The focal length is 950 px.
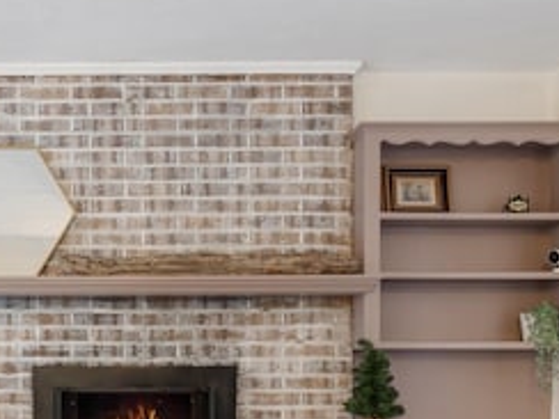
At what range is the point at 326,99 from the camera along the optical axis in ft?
15.5

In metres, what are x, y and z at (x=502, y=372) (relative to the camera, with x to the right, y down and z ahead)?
(1.07, 0.80, 4.91)

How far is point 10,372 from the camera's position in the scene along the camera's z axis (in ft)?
14.5

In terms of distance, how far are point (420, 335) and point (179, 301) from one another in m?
1.20

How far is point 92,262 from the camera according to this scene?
442cm

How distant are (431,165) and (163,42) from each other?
1521mm

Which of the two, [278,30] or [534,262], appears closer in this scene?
[278,30]

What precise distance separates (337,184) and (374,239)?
344 mm

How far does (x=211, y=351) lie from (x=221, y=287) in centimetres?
43

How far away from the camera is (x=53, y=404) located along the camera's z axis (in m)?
4.38

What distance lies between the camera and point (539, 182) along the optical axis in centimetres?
496

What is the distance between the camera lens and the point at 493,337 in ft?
16.1

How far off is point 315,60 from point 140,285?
1.36 metres

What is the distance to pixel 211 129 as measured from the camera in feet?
15.2

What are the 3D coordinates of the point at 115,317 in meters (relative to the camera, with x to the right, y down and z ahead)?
(-0.78, 0.52, 4.49)

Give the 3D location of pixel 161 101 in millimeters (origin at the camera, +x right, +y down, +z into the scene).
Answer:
(-571, -522, 4593)

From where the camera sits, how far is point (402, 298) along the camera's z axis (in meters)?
4.82

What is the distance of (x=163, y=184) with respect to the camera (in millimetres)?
4593

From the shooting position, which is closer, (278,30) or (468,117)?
(278,30)

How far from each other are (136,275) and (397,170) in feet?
4.60
